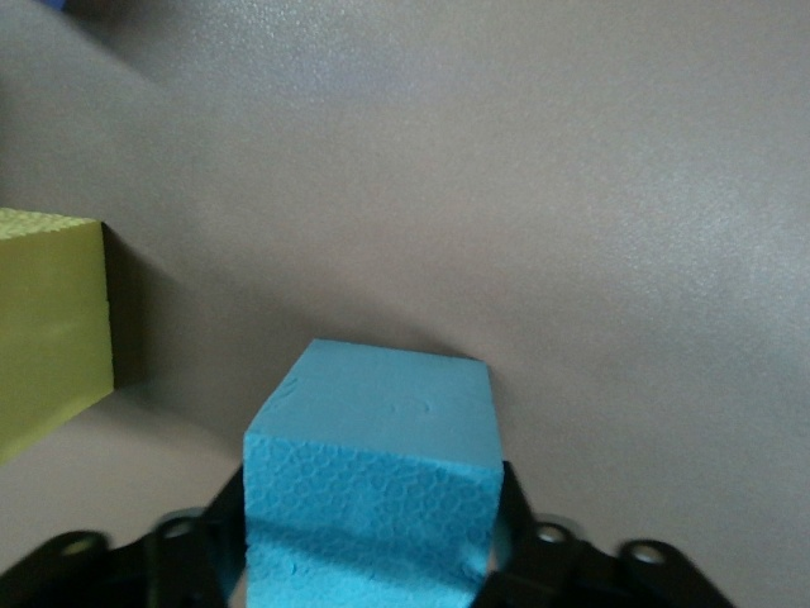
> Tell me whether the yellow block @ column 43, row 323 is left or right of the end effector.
Left
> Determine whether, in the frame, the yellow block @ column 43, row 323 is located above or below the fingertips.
Above
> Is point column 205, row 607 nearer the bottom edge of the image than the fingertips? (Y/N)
Y
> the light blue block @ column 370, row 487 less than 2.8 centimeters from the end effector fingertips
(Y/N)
N
